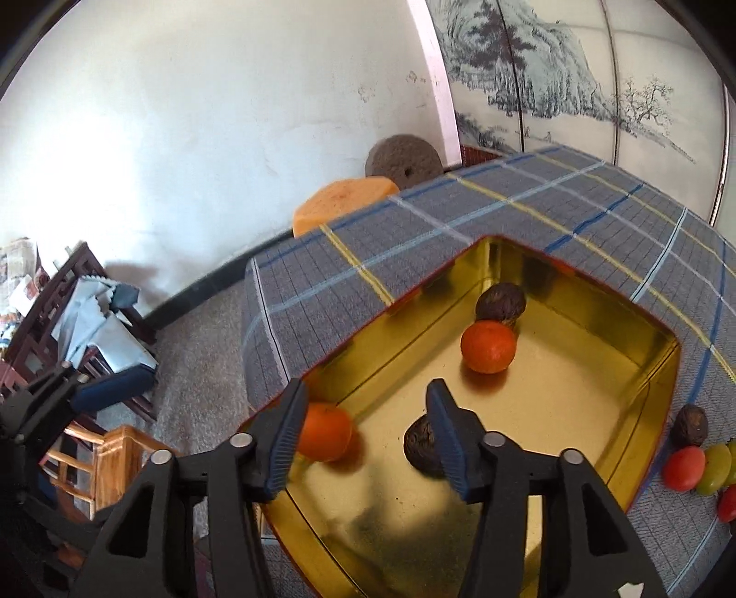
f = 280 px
<question>Quick one: depth of the spot at pixel (215, 346) (millimetres)? A rough figure will do. Tell me briefly.</question>
<answer>About 1258 mm from the camera.</answer>
<question>When you look at this picture and think about how far things are from the camera, which would you say is nearer, the spot at pixel (185, 348) or the spot at pixel (326, 308)? Tell me briefly.</question>
<answer>the spot at pixel (326, 308)</answer>
<question>How far does the spot at pixel (398, 428) sit from the spot at pixel (185, 348) (millimetres)? A rough figure will do. Tell me briefly.</question>
<answer>~1530 mm</answer>
<question>I need the actual distance from the spot at pixel (241, 268) to the spot at pixel (326, 308), not the on-screen one. Use millimetres. A rough figure will do. Tell me briefly.</question>
<answer>Somewhere around 1483 mm.</answer>
<question>How far does the camera sit from the spot at pixel (482, 113) (millimetres)? A rough figure will do. Answer in a sentence.</question>
<answer>I'd estimate 1121 mm.</answer>
<question>Pick the farther one: the spot at pixel (378, 94) or the spot at pixel (241, 268). Answer in a sentence.</question>
<answer>The spot at pixel (241, 268) is the farther one.</answer>
